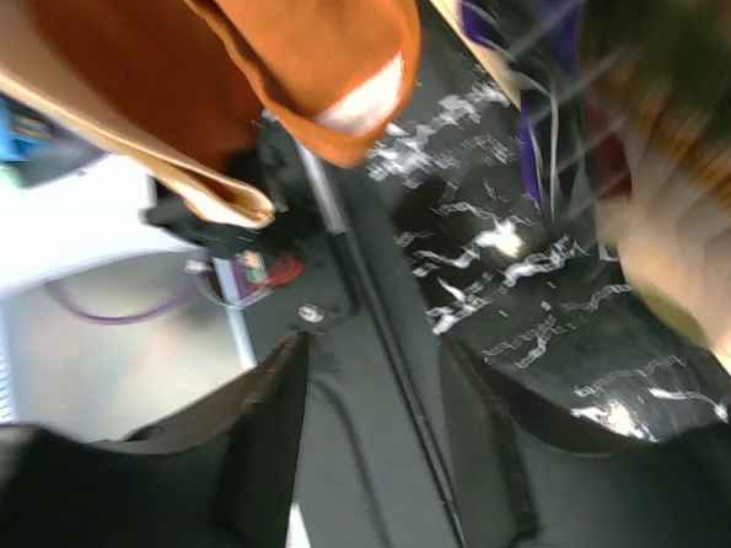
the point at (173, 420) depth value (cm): 8.4
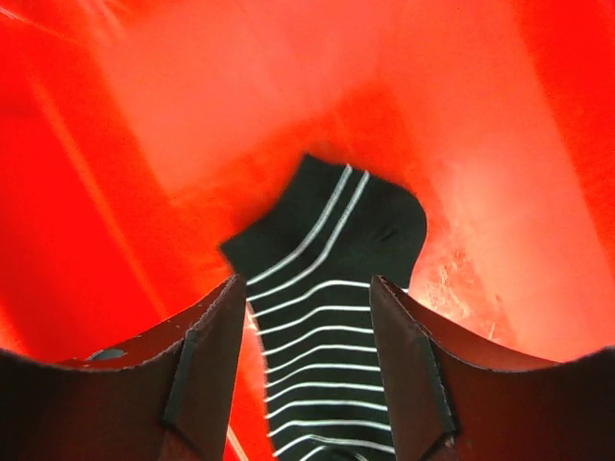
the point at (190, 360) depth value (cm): 8.2
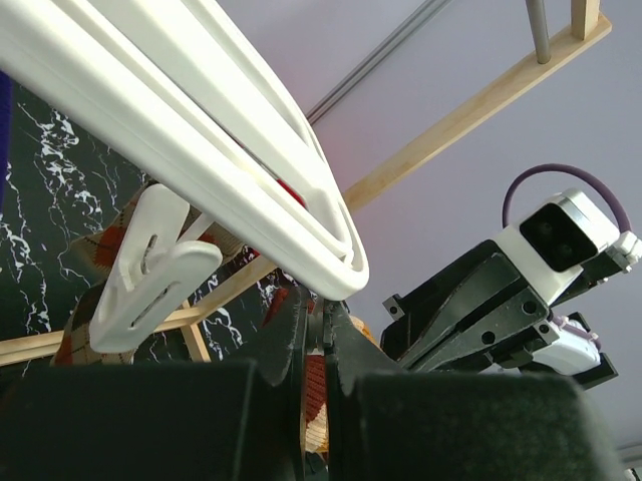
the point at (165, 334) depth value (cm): 56.1
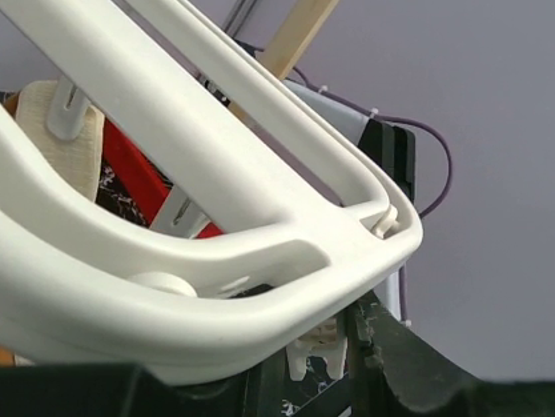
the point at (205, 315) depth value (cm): 6.9
